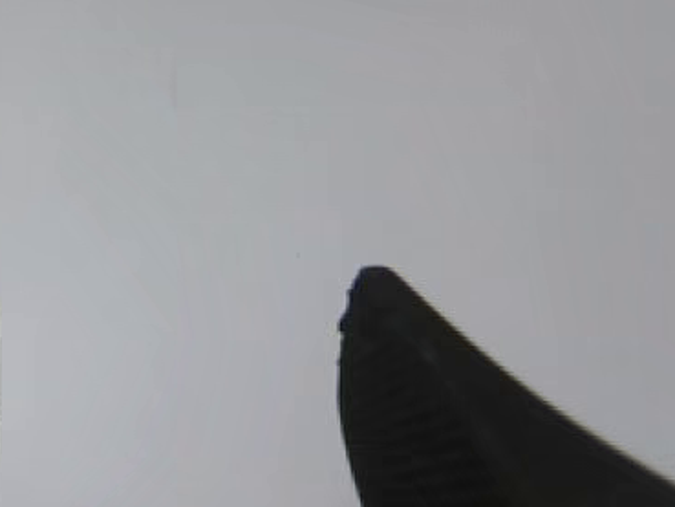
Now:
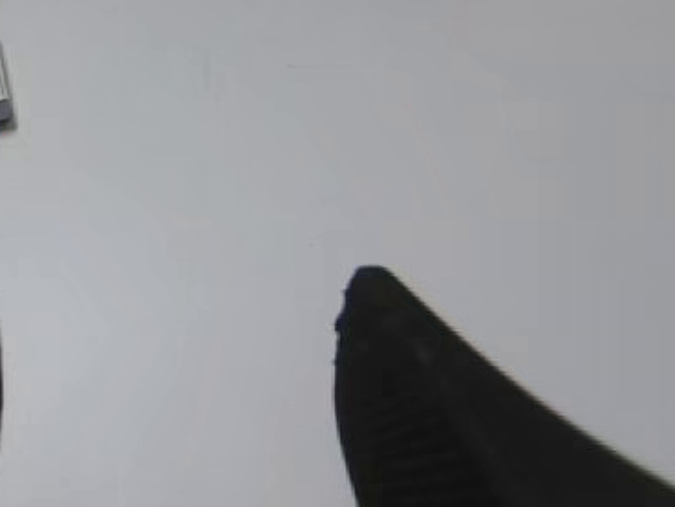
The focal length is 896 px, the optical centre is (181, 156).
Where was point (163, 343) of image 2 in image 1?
[162, 365]
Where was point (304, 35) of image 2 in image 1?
[266, 54]
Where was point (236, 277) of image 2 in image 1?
[226, 294]
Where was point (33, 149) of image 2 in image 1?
[4, 186]
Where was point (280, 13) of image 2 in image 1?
[240, 35]
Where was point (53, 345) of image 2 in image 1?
[53, 378]
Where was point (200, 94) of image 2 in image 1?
[171, 118]
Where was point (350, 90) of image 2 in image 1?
[315, 104]
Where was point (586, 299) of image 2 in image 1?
[559, 286]
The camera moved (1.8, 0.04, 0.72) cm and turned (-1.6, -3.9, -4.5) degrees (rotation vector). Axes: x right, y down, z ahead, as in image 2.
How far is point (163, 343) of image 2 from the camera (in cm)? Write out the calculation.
Match in image 1: (162, 365)
Lens distortion: small
Without the rotation = (162, 365) rotated by (1.6, 3.9, 4.5) degrees = (208, 339)
Shift in x = 208 - 163 = 45 px
Pixels from centre = 208 - 181 = 27 px
Depth = (focal length * move right - pixels from centre * move ahead) / shift = (896 * 1.8 - 27 * 0.72) / 45 = (1612.8 - 19.44) / 45 = 1593.36 / 45 = 35.4 cm
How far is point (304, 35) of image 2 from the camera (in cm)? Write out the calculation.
Match in image 1: (266, 54)
Lens distortion: small
Without the rotation = (266, 54) rotated by (1.6, 3.9, 4.5) degrees = (337, 37)
Shift in x = 337 - 304 = 33 px
Pixels from centre = 337 - 181 = 156 px
Depth = (focal length * move right - pixels from centre * move ahead) / shift = (896 * 1.8 - 156 * 0.72) / 33 = (1612.8 - 112.32) / 33 = 1500.48 / 33 = 45.5 cm
